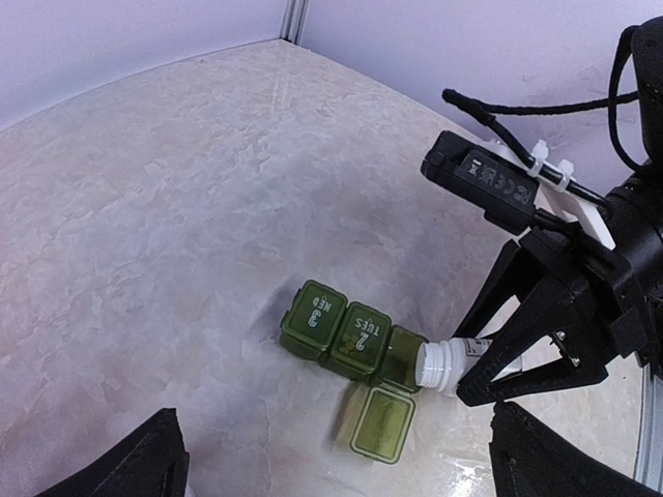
Which is closer: pixel (x=322, y=158), pixel (x=150, y=404)? -> pixel (x=150, y=404)
Which is closer: the white bottle at (x=440, y=364), pixel (x=315, y=197)? -> white bottle at (x=440, y=364)
Which is closer: pixel (x=383, y=41), pixel (x=137, y=383)? -> pixel (x=137, y=383)
Compute the depth of pixel (x=230, y=50) in camera coordinates. In cm, please. Digits only. -> 51.6
Quick one: depth of pixel (x=576, y=149)? In cm, please. Digits only. -> 48.3
